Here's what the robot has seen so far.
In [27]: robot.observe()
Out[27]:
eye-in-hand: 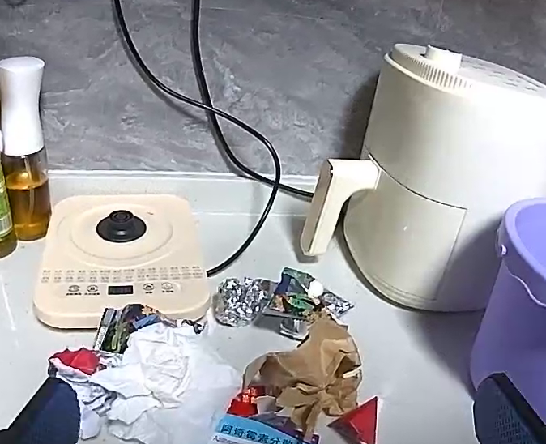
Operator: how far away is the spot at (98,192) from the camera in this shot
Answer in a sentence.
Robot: The camera is separated from the spot at (98,192) by 60.1 centimeters.
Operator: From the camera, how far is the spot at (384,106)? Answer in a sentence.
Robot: The camera sees the spot at (384,106) at a depth of 51.4 centimeters.
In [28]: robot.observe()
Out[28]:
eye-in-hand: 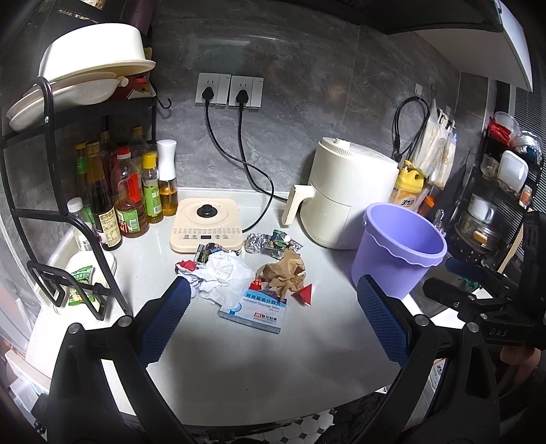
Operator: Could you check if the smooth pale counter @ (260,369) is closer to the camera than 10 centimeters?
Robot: no
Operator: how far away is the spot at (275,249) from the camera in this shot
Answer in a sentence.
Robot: Looking through the camera, the spot at (275,249) is about 45.7 centimeters away.
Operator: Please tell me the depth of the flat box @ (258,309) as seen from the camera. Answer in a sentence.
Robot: From the lens, the flat box @ (258,309) is about 32.5 centimeters away.
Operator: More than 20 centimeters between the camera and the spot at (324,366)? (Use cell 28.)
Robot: yes
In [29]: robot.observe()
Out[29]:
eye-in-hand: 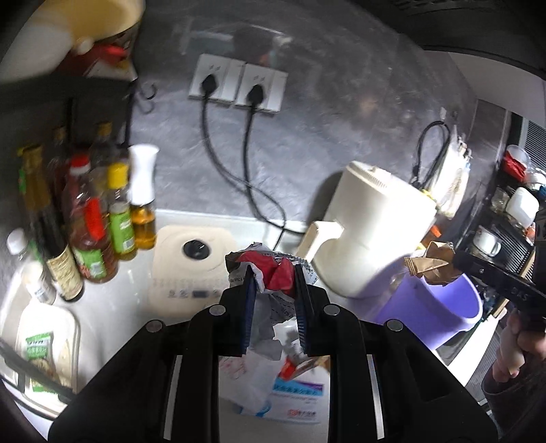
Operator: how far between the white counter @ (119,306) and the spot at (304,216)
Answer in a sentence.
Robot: distance from the white counter @ (119,306) to the spot at (304,216) is roughly 47.4 centimeters
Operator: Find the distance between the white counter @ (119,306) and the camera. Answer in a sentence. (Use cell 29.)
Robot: Seen from the camera, the white counter @ (119,306) lies at a depth of 25.1 centimeters.
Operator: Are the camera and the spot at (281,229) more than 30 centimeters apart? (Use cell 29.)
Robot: yes
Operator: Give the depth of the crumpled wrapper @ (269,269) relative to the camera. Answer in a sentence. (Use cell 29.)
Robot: The crumpled wrapper @ (269,269) is at a depth of 11.4 centimeters.
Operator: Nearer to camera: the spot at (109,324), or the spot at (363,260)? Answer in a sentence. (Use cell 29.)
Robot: Of the spot at (109,324) and the spot at (363,260), the camera is closer to the spot at (109,324).
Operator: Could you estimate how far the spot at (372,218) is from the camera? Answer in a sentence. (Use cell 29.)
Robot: The depth of the spot at (372,218) is 33.9 centimeters.
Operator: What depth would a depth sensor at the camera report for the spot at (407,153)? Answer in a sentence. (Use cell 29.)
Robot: The photo places the spot at (407,153) at a depth of 53.0 centimeters.
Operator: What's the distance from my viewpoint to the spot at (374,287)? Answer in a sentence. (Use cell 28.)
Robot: The distance between the lens and the spot at (374,287) is 9.2 centimeters.
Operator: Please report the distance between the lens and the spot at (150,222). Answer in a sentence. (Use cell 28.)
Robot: The spot at (150,222) has a depth from the camera of 50.2 centimeters.
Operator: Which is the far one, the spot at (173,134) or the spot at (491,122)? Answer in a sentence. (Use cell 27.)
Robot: As for the spot at (173,134) and the spot at (491,122), the farther away is the spot at (173,134).
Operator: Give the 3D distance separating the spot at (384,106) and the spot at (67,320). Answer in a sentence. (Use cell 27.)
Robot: The estimated distance from the spot at (67,320) to the spot at (384,106) is 38.2 centimeters.
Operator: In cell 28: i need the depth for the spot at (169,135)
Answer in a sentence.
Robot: The camera sees the spot at (169,135) at a depth of 50.4 centimeters.
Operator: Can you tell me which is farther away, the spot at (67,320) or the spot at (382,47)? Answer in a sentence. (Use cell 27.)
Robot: Of the spot at (67,320) and the spot at (382,47), the one sitting further away is the spot at (382,47).
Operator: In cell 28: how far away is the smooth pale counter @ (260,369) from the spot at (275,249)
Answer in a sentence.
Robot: The straight-line distance between the spot at (275,249) and the smooth pale counter @ (260,369) is 25.7 centimeters.
